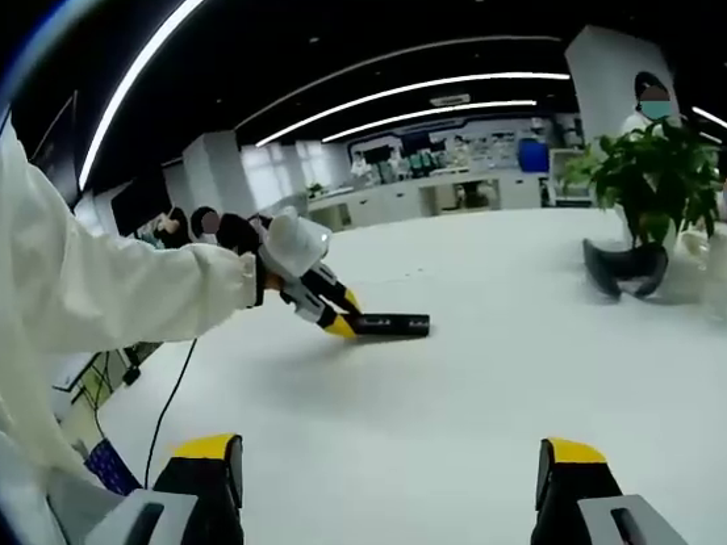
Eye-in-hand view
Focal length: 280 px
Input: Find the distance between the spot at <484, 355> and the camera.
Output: 12.2 in
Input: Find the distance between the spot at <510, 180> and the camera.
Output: 81.5 in
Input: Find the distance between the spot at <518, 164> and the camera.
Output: 91.6 in
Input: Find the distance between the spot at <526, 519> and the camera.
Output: 4.6 in
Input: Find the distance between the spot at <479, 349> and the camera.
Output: 12.7 in
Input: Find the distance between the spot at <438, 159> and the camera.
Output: 164.0 in
